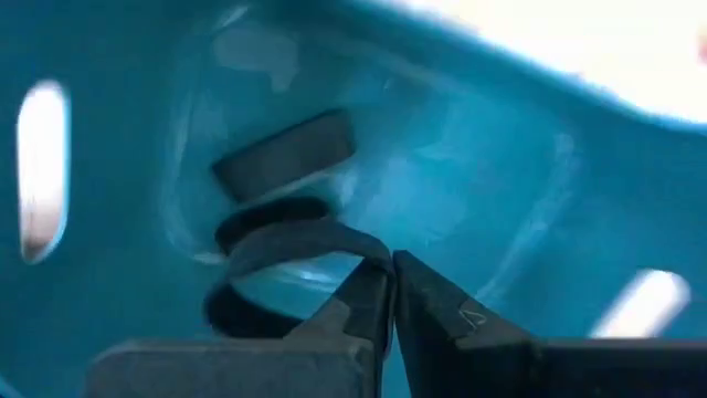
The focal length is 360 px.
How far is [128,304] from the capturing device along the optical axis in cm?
15.8

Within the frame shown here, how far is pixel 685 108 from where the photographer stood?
16.5cm

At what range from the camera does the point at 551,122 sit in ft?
0.52

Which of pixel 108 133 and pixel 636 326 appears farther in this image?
pixel 636 326

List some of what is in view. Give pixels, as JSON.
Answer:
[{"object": "black rubber band", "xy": [289, 239]}]

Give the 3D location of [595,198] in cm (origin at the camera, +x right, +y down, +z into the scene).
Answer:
(12.0, -0.2, 17.8)

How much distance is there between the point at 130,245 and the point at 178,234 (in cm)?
2.2

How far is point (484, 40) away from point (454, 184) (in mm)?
62

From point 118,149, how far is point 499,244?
0.597 ft

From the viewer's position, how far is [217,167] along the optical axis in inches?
5.87

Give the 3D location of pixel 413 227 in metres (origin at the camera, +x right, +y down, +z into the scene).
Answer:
(0.028, 0.012, 0.177)

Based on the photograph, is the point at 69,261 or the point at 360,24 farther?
the point at 69,261

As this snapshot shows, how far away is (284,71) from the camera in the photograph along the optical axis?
138 mm

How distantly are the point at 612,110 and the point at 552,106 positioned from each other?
0.03m

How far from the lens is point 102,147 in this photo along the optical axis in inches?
5.73

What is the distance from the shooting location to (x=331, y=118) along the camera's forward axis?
5.75 inches

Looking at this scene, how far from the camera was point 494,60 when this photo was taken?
0.476 ft

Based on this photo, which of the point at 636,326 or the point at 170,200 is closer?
the point at 170,200
